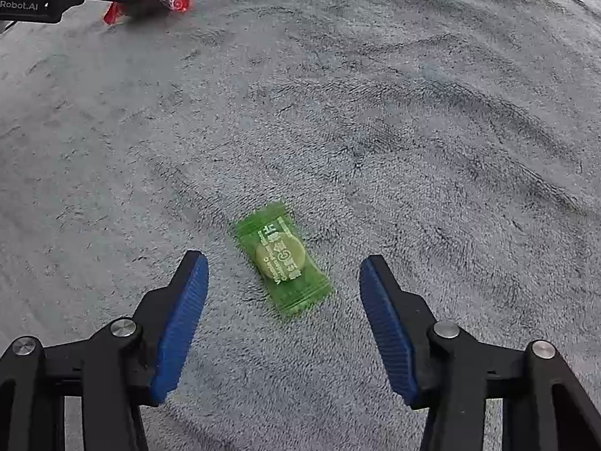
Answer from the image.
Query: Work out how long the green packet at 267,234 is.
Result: 4.8 centimetres end to end.
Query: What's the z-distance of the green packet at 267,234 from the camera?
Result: Roughly 15.1 centimetres from the viewpoint.
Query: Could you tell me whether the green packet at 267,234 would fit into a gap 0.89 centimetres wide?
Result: no
